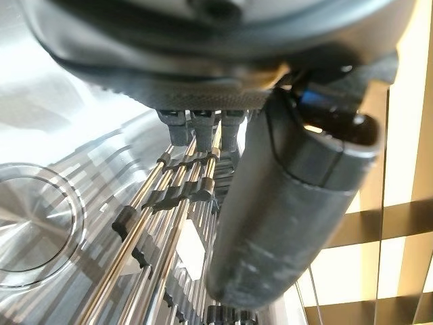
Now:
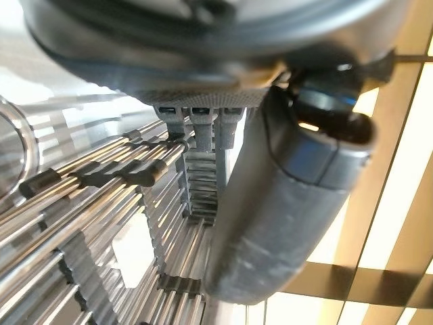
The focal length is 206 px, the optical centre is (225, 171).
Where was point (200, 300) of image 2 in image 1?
hidden
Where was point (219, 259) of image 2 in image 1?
on the gripper
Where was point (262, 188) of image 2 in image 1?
on the gripper
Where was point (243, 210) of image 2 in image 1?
on the gripper
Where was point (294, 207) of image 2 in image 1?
on the gripper
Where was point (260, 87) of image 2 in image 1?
on the gripper
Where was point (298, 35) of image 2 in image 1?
on the gripper
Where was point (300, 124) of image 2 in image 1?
on the gripper
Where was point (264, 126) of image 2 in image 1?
on the gripper
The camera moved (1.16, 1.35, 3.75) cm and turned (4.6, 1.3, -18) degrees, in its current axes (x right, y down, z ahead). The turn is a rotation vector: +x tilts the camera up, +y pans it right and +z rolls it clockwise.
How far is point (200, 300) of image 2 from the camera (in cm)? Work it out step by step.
In image 1: hidden, so can't triangulate
Depth ≈ 27.6 cm
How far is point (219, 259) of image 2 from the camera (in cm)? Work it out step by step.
In image 1: it moves with the camera, so can't triangulate
Depth ≈ 7.1 cm
